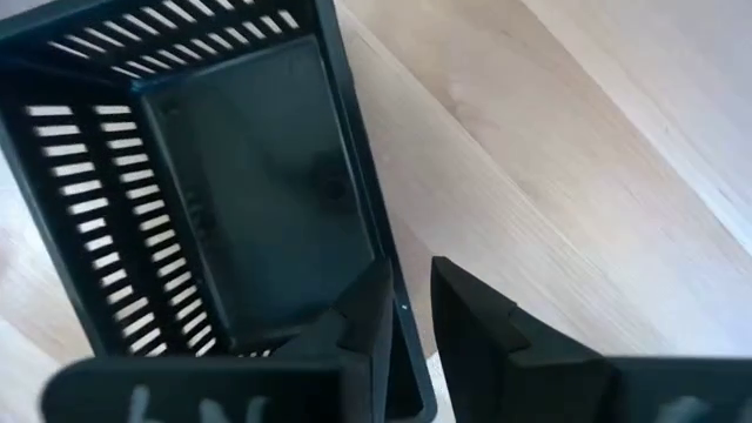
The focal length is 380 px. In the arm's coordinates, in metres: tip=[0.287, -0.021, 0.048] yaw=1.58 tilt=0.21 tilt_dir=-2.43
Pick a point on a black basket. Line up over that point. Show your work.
Black basket: pixel (183, 139)
Going straight down, the gripper lands at: (420, 225)
Offset right in the picture ~ -0.107 m
Offset up in the picture ~ 0.037 m
Picture right, in the arm's axes = (cos(yaw), sin(yaw)) = (cos(1.58), sin(1.58)) = (-0.009, 1.000)
Picture up, in the arm's axes = (-sin(yaw), cos(yaw)) = (-1.000, -0.009)
Move = offset right * picture right + offset up * picture up = -0.107 * (-0.009, 1.000) + 0.037 * (-1.000, -0.009) = (-0.036, -0.107) m
Target = tip + move = (0.287, -0.021) + (-0.036, -0.107) = (0.251, -0.128) m
Distance to move = sqrt((-0.036)**2 + (-0.107)**2) = 0.113 m
Already lined up (within 0.02 m)? 0.113 >= 0.02, so no
